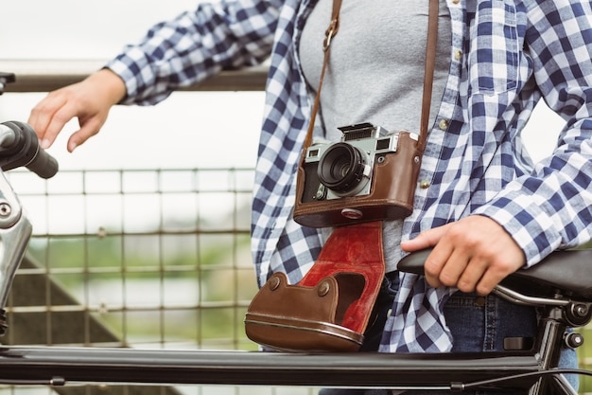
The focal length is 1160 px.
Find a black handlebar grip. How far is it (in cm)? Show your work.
Location: (43, 164)
Endpoints: (35, 155), (53, 175)
Span in the image = √((53 - 35)² + (175 - 155)²) = 27 px
Physical span ≈ 3.1 cm
Depth = focal length × physical span / span in the image = 1160 × 3.1 / 27 = 133.2 cm
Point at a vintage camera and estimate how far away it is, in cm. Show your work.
Location: (357, 177)
Endpoints: (295, 204), (420, 152)
Span in the image = √((420 - 295)² + (204 - 152)²) = 135 px
Physical span ≈ 15.5 cm
Depth = focal length × physical span / span in the image = 1160 × 15.5 / 135 = 133.2 cm
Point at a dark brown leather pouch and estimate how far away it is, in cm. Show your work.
Location: (322, 296)
Endpoints: (262, 345), (381, 247)
Span in the image = √((381 - 262)² + (345 - 247)²) = 154 px
Physical span ≈ 17.7 cm
Depth = focal length × physical span / span in the image = 1160 × 17.7 / 154 = 133.3 cm
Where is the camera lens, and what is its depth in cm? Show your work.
Location: (342, 169)
Endpoints: (333, 144), (351, 191)
Span in the image = √((351 - 333)² + (191 - 144)²) = 50 px
Physical span ≈ 5.8 cm
Depth = focal length × physical span / span in the image = 1160 × 5.8 / 50 = 134.6 cm
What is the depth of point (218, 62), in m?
1.664
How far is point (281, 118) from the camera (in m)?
1.533
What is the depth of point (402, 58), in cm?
136.0
